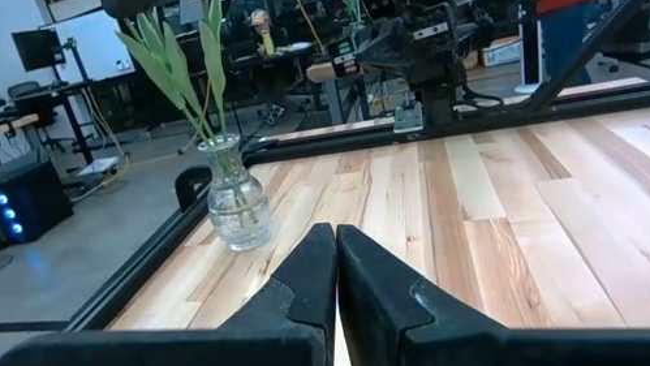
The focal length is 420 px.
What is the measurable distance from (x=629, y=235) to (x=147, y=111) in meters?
5.60

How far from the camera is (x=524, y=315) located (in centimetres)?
33.1

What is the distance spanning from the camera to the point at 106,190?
147.92 inches

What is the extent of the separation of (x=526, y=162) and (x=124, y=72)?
534.4cm

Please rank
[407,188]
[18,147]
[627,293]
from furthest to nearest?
[18,147] > [407,188] > [627,293]

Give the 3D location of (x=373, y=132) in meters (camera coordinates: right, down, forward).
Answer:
(0.090, -0.097, 0.810)

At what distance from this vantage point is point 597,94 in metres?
0.72

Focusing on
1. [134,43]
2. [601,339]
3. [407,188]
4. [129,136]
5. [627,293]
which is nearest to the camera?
[601,339]

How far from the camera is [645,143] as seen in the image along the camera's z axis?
554 mm

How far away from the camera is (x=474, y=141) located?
0.69 m

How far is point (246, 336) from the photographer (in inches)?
1.40

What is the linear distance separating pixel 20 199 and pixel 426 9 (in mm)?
3366

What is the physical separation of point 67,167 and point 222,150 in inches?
171.64

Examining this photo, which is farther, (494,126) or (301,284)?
(494,126)

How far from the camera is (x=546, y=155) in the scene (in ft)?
1.92

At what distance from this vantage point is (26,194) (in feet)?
9.65

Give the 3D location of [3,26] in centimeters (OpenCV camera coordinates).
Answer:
(-327.8, -159.2, 399.0)

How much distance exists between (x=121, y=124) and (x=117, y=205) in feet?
7.44

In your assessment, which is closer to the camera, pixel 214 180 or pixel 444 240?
pixel 444 240

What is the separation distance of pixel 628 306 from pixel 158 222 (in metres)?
2.91

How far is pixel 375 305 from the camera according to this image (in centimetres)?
7.1

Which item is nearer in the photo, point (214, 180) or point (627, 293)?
point (627, 293)

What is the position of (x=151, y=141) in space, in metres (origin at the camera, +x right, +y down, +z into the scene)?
(-2.130, -0.512, 5.019)
